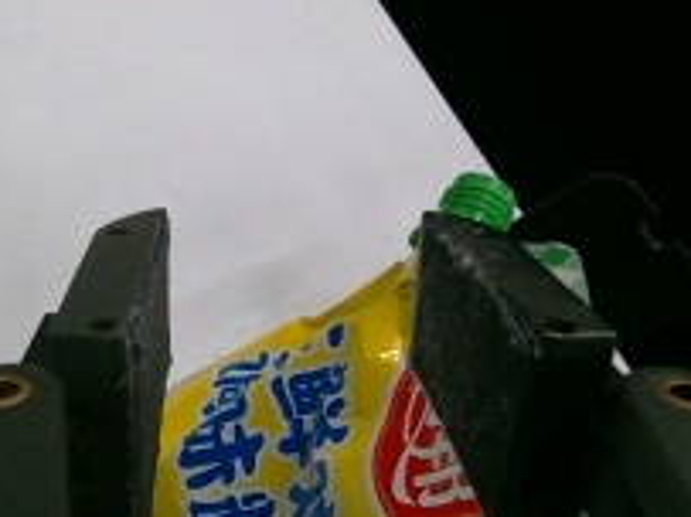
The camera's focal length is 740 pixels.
Looking at this photo, what's the depth of the pouch at column 301, row 484 (cm)? Digits only. -> 15.7
How far into the scene is the spot at column 5, row 311, counting from the camera (cm)? Digits only. -> 27.3
Check: the spot at column 355, row 188 nearer than 100 cm to camera? Return a boolean. -> True
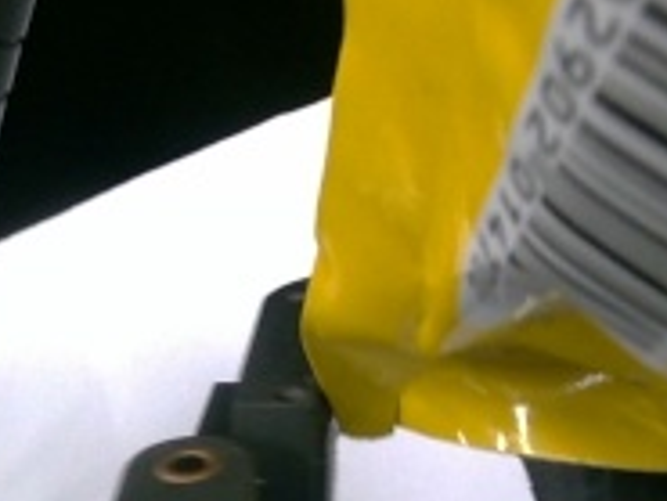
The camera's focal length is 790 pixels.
Looking at this photo, what's the depth of the spot at column 571, row 275 (cm)? Digits only. -> 6.2
How far into the scene is the spot at column 73, row 466, counting from the camera (cm)? Digits only. -> 27.0
Check: the spot at column 34, row 261 nearer than 20 cm to camera? Return a boolean. -> False
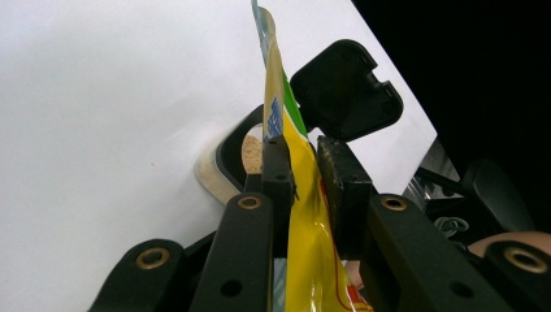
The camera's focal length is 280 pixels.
Looking at this photo, what's the depth of the yellow snack bag at column 306, row 248 (cm)? Digits only. -> 8.6
How far into the scene is the spot at column 499, row 251, counting from the camera (cm)? Digits only. -> 6.2
Check: the spot at column 17, row 128 nearer than 40 cm to camera? Return a boolean. -> True
